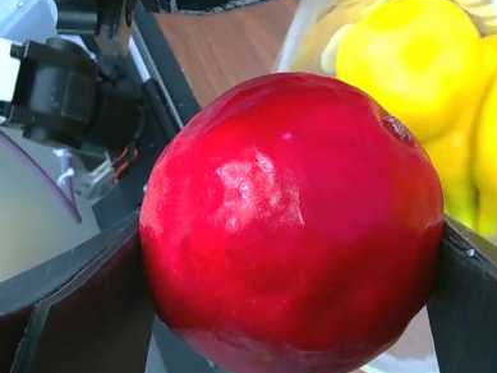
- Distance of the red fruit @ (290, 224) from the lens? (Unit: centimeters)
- 9.4 cm, roughly.
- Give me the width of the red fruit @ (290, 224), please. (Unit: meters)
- Probably around 0.064 m.
